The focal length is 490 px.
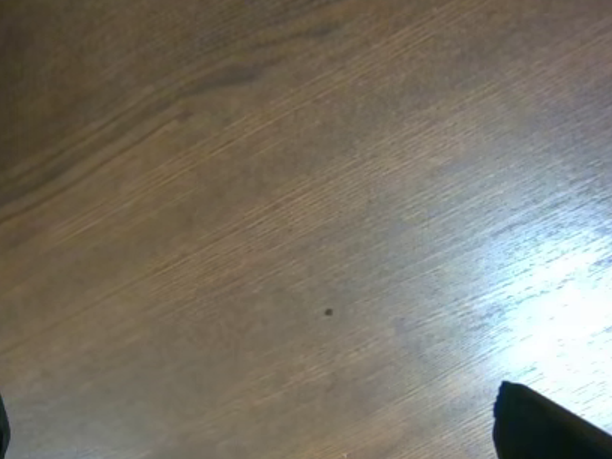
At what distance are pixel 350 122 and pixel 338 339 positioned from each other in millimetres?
134

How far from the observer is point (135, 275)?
29.7 centimetres

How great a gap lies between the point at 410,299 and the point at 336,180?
8.7cm

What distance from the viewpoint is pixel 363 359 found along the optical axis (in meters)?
0.316

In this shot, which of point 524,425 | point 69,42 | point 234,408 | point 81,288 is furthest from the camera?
point 234,408

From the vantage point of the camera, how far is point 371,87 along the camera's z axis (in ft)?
0.950

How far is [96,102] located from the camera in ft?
0.915

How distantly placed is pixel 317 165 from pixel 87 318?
176 mm

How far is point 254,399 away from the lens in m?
0.316

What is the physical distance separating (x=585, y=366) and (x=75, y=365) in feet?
1.068

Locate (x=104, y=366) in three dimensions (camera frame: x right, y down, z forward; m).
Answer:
(-0.133, 0.091, 0.305)

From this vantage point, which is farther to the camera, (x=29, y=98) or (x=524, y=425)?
(x=29, y=98)

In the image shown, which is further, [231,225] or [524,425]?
[231,225]

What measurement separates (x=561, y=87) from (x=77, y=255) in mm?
305

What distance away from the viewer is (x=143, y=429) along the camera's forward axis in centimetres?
31.4

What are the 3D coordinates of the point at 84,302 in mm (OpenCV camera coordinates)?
(-143, 47, 297)

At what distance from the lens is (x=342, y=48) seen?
0.285 metres

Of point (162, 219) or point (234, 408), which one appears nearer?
point (162, 219)

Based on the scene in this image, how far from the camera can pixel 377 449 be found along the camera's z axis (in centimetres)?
32.7

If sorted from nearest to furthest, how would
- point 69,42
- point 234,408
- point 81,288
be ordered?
point 69,42 → point 81,288 → point 234,408

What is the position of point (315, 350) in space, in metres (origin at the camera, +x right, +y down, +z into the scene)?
(0.005, 0.077, 0.313)

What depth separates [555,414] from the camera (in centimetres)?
8.3

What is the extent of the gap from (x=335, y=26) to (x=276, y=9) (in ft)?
0.114
